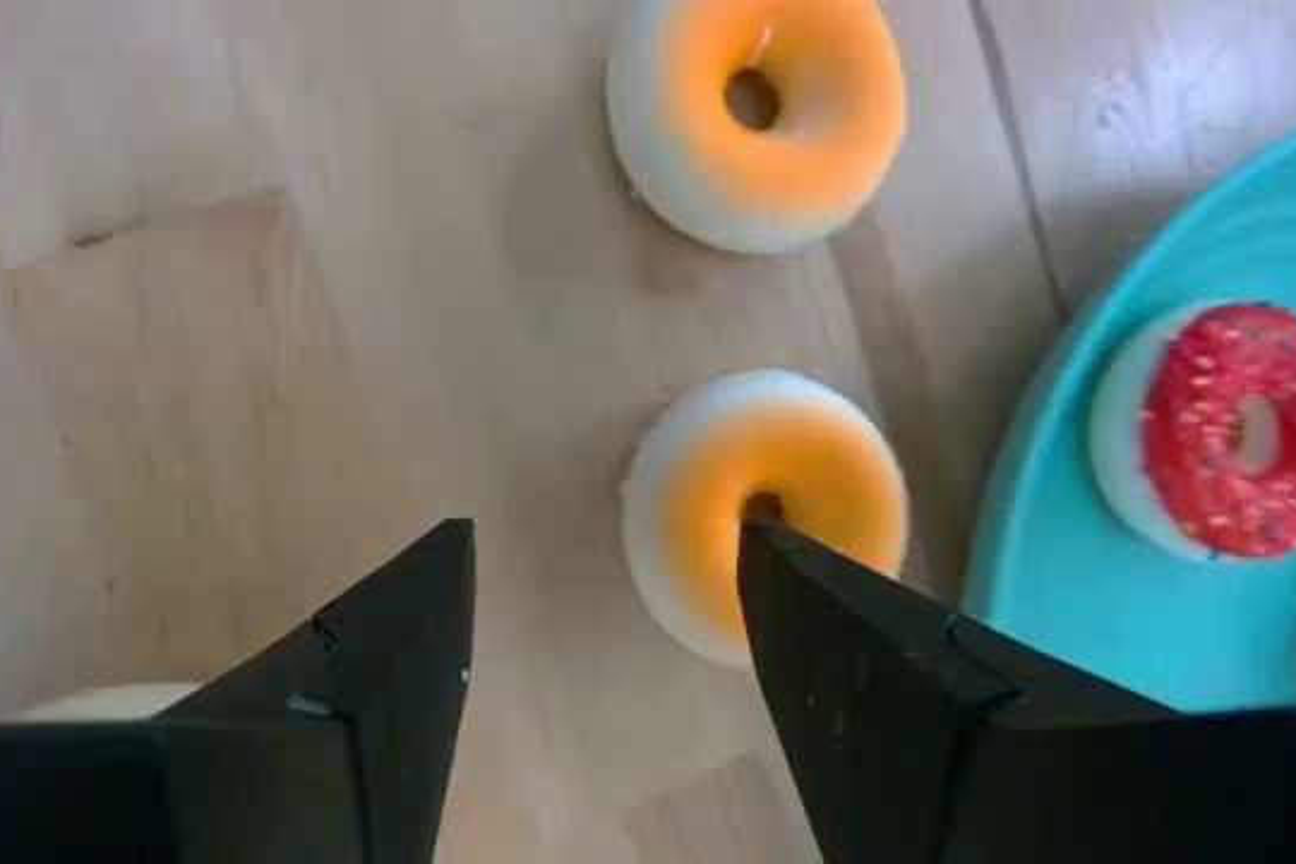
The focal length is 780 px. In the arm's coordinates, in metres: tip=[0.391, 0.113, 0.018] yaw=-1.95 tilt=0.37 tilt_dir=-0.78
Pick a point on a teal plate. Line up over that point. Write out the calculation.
Teal plate: at (1196, 632)
Going straight down, the gripper lands at: (592, 534)
Error right in the image ≈ 0.132 m
Error up in the image ≈ -0.026 m
Image right, in the arm's axes = (cos(yaw), sin(yaw)) = (cos(-1.95), sin(-1.95)) = (-0.370, -0.929)
Image up, in the arm's axes = (-sin(yaw), cos(yaw)) = (0.929, -0.370)
Move = error right × image right + error up × image up = 0.132 × (-0.370, -0.929) + (-0.026) × (0.929, -0.370) = (-0.073, -0.113) m
Target = tip + move = (0.391, 0.113) + (-0.073, -0.113) = (0.318, 0.000) m
Length of the move = √((-0.073)² + (-0.113)²) = 0.135 m
Lined up before the move (within 0.02 m)? 0.135 ≥ 0.02, so no
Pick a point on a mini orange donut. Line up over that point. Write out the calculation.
Mini orange donut: at (759, 435)
Going straight down, the gripper lands at: (592, 534)
Error right in the image ≈ 0.023 m
Error up in the image ≈ 0.017 m
Image right, in the arm's axes = (cos(yaw), sin(yaw)) = (cos(-1.95), sin(-1.95)) = (-0.370, -0.929)
Image up, in the arm's axes = (-sin(yaw), cos(yaw)) = (0.929, -0.370)
Move = error right × image right + error up × image up = 0.023 × (-0.370, -0.929) + 0.017 × (0.929, -0.370) = (0.007, -0.028) m
Target = tip + move = (0.391, 0.113) + (0.007, -0.028) = (0.398, 0.085) m
Length of the move = √(0.007² + (-0.028)²) = 0.029 m
Lined up before the move (within 0.02 m)? 0.029 ≥ 0.02, so no
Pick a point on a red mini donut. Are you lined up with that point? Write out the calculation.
Red mini donut: at (1244, 351)
Going straight down, the gripper lands at: (592, 534)
Error right in the image ≈ 0.118 m
Error up in the image ≈ 0.032 m
Image right, in the arm's axes = (cos(yaw), sin(yaw)) = (cos(-1.95), sin(-1.95)) = (-0.370, -0.929)
Image up, in the arm's axes = (-sin(yaw), cos(yaw)) = (0.929, -0.370)
Move = error right × image right + error up × image up = 0.118 × (-0.370, -0.929) + 0.032 × (0.929, -0.370) = (-0.014, -0.121) m
Target = tip + move = (0.391, 0.113) + (-0.014, -0.121) = (0.377, -0.008) m
Length of the move = √((-0.014)² + (-0.121)²) = 0.122 m
Lined up (within 0.02 m)? 0.122 ≥ 0.02, so no
